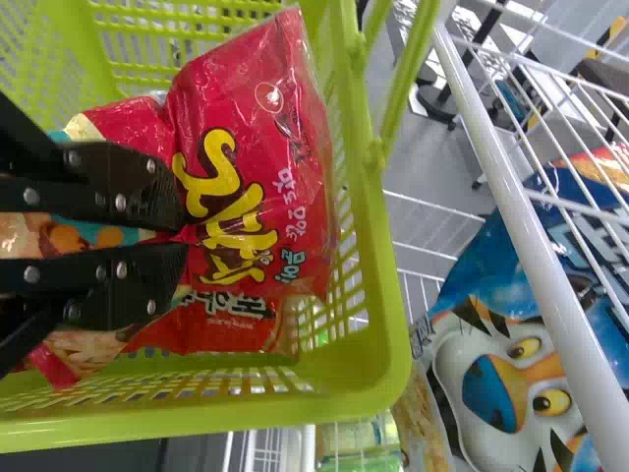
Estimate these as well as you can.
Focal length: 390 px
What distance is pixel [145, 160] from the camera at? About 14.2cm.
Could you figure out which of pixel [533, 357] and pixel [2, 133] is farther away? pixel [533, 357]
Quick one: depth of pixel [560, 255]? Close to 27.8cm.
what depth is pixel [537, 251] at Roughly 13.7cm.
